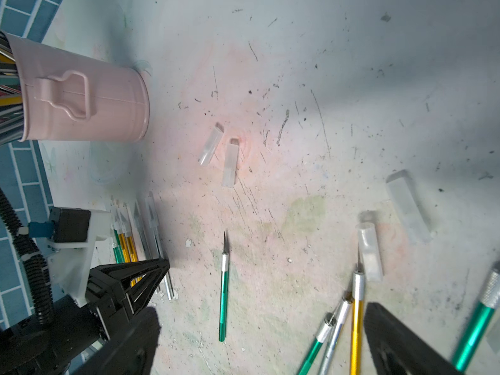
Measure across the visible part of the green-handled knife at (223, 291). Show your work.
True span ~ 13.2 cm
Edges: (222, 341), (226, 235)
Span in pixels = sqrt((226 - 222)**2 + (341 - 235)**2) = 106 px
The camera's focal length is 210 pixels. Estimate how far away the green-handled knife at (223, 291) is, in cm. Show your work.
Depth = focal length * true span / span in pixels = 210 * 13.2 / 106 = 26.2 cm
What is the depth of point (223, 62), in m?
0.21
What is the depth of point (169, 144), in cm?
27.0
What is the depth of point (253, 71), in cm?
19.1
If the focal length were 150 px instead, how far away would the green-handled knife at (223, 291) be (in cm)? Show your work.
Depth = focal length * true span / span in pixels = 150 * 13.2 / 106 = 18.7 cm
